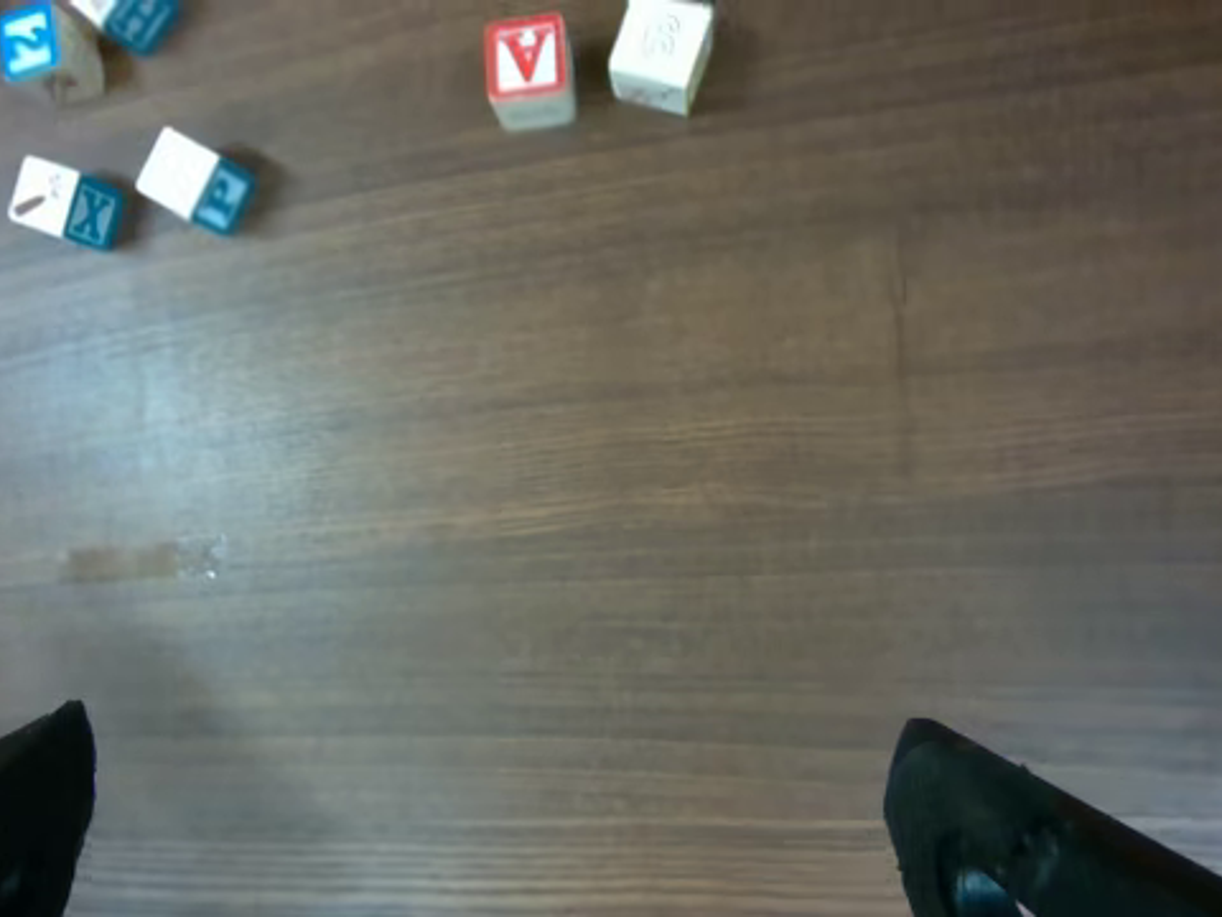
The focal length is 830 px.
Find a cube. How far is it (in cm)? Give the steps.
Position in the image: (530, 87)
Opposite edges: (486, 77), (572, 68)
Apparent size = √((572 - 486)² + (77 - 68)²) = 86 px
True size ≈ 3.3 cm
Depth = focal length × true size / apparent size = 830 × 3.3 / 86 = 31.8 cm
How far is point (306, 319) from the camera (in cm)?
36.4
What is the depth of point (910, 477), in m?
0.31
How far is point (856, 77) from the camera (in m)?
0.31
